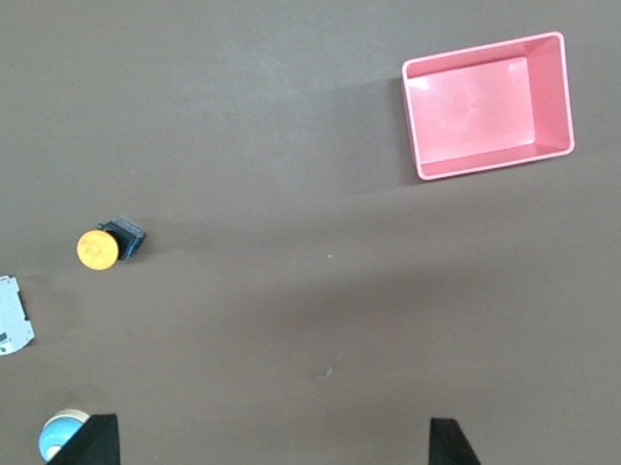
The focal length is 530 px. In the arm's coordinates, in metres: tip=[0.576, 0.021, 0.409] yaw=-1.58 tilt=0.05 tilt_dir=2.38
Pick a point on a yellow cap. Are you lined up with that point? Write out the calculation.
Yellow cap: pixel (97, 244)
Spot straight below the gripper: (315, 235)
Offset right in the image ~ -0.205 m
Offset up in the image ~ 0.005 m
Image right, in the arm's axes = (cos(yaw), sin(yaw)) = (cos(-1.58), sin(-1.58)) = (-0.009, -1.000)
Image up, in the arm's axes = (-sin(yaw), cos(yaw)) = (1.000, -0.009)
Move = offset right * image right + offset up * image up = -0.205 * (-0.009, -1.000) + 0.005 * (1.000, -0.009) = (0.007, 0.205) m
New position = tip + move = (0.576, 0.021) + (0.007, 0.205) = (0.583, 0.226) m
Distance to move = sqrt(0.007**2 + 0.205**2) = 0.205 m
Lined up (within 0.02 m)? 0.205 >= 0.02, so no
